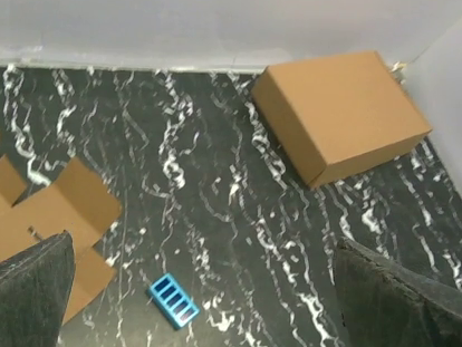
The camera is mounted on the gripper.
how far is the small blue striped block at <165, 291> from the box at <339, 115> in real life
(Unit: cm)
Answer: 38
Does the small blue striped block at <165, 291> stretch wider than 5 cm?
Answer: no
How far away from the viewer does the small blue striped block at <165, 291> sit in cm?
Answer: 50
